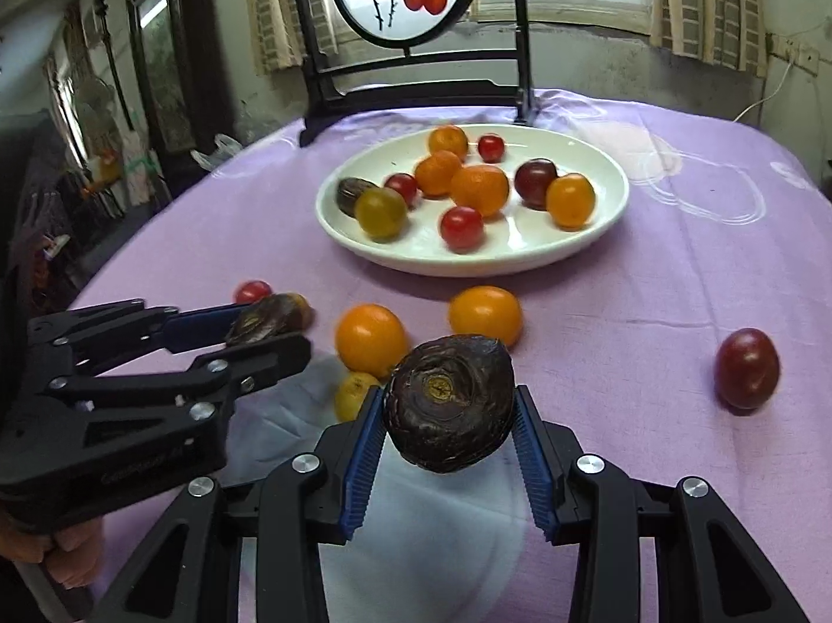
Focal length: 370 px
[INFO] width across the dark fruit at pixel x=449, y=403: 4 centimeters
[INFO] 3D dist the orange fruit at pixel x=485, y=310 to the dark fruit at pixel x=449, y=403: 8 centimeters
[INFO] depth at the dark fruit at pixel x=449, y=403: 11 centimeters
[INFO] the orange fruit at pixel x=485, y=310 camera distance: 18 centimeters
